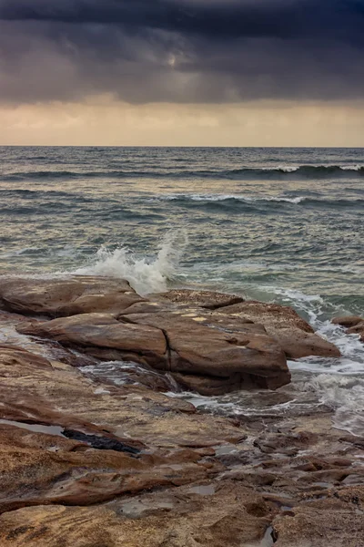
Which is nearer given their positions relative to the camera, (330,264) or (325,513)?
(325,513)

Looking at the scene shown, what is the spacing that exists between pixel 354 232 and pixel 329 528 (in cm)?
2062

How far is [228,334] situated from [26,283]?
4821mm

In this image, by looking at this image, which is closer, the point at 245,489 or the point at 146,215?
the point at 245,489

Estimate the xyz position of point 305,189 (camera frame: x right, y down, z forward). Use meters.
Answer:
(9.06, -6.19, 43.09)

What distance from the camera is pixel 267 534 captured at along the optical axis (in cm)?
402

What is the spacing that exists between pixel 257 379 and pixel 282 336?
6.19 ft

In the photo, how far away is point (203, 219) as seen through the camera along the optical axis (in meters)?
27.7

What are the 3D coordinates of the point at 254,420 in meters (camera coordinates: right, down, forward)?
(0.90, 1.82, 7.25)

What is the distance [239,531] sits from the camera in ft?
13.0

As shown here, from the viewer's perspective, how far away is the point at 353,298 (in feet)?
46.2

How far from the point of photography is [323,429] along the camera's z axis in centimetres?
694

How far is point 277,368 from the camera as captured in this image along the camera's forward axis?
856 cm

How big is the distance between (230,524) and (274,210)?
1092 inches

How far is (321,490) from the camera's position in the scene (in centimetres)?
504

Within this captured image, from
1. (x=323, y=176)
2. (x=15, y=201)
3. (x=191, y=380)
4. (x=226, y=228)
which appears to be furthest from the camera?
(x=323, y=176)

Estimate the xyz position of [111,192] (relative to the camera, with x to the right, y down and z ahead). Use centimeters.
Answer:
(-448, -512, 3725)

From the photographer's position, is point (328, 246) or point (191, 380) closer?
point (191, 380)

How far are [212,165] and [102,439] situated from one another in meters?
62.3

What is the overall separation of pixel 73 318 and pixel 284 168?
51.3 meters

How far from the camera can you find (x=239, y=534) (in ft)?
12.9

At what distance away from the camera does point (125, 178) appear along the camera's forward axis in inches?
1940

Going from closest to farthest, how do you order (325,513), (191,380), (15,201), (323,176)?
(325,513) → (191,380) → (15,201) → (323,176)
